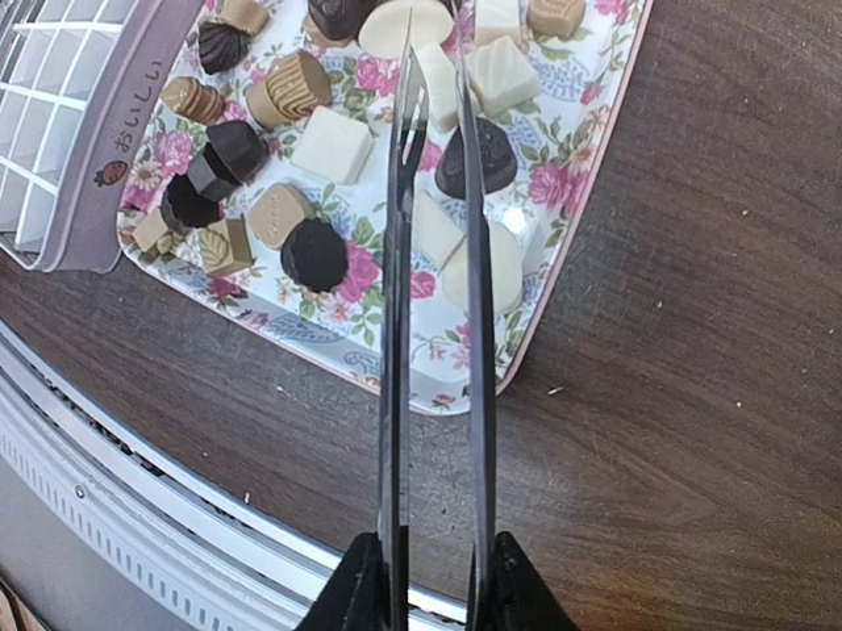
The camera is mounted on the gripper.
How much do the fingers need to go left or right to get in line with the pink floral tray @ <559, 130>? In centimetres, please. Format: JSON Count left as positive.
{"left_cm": -5.2}

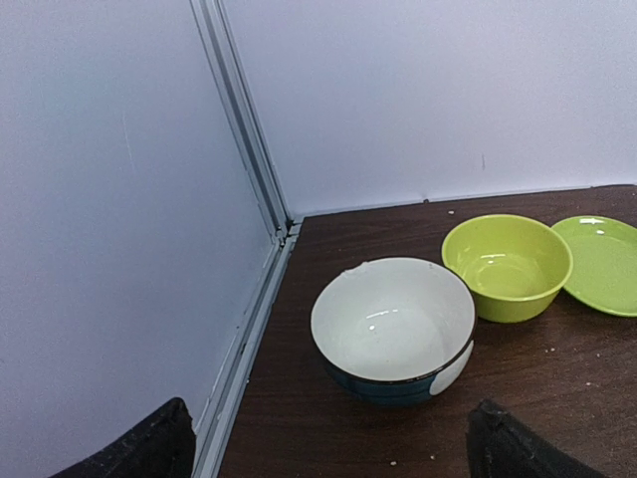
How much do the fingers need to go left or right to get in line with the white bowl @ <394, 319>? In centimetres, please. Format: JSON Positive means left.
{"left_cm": -5.1}

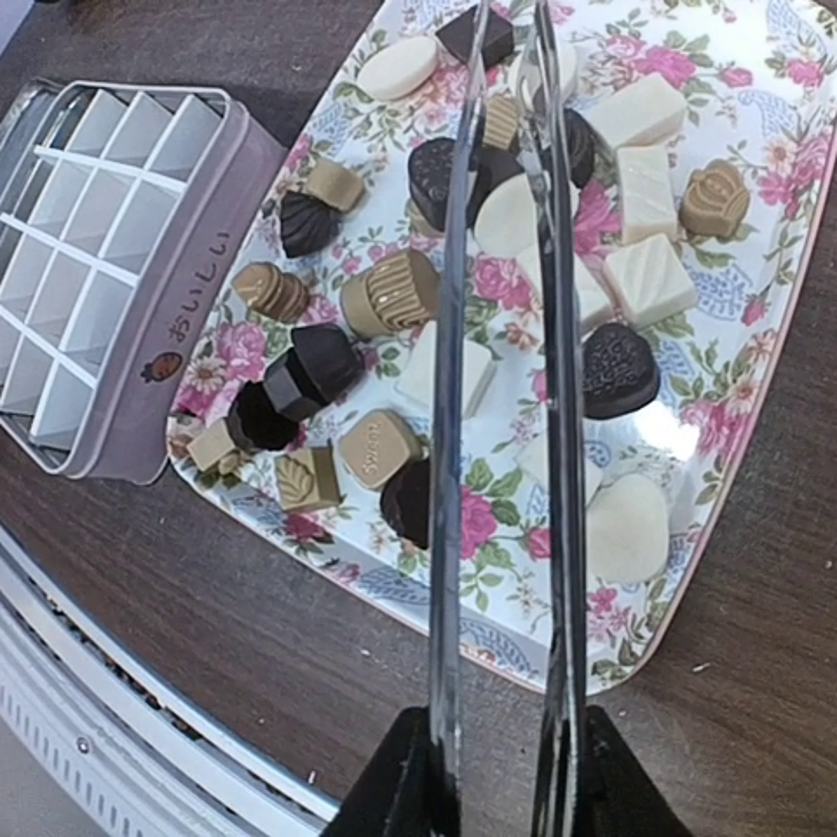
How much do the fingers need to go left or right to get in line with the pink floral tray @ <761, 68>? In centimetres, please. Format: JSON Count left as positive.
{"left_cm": -11.1}

